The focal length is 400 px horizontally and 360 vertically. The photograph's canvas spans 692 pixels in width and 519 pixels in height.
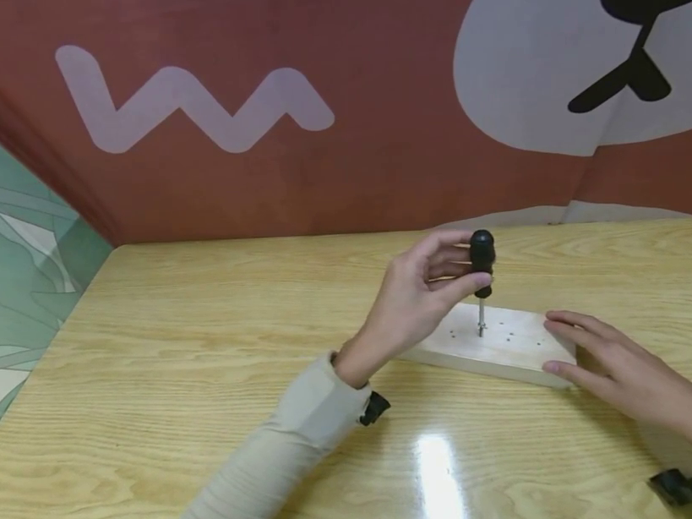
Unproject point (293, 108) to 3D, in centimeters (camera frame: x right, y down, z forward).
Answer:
(-5.5, -17.8, 43.2)

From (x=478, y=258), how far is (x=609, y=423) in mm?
253

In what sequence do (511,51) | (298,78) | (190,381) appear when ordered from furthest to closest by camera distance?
(190,381) → (298,78) → (511,51)

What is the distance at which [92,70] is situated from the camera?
0.421 metres

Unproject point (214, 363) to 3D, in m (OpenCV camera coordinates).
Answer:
(-0.171, 0.150, 0.520)

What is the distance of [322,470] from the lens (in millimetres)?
412

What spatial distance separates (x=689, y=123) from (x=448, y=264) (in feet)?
1.068

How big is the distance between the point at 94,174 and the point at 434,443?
0.583 metres

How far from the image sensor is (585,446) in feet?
1.252

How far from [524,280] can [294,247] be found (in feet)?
1.154

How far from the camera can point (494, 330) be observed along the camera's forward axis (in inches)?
17.60

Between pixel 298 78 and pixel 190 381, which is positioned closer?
pixel 298 78

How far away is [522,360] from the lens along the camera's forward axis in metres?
0.416

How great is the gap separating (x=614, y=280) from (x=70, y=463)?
0.707 meters

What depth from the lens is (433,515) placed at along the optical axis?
36.4 centimetres

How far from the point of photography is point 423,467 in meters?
0.392

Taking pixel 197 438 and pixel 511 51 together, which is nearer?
pixel 511 51

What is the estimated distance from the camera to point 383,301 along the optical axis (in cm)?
32.8

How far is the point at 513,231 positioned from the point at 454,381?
28.9 cm

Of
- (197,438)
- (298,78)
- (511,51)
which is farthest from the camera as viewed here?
(197,438)

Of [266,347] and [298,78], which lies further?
[266,347]

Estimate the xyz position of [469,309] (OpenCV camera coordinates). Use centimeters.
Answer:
(14.7, 6.5, 46.5)

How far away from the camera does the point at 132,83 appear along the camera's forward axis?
427 millimetres
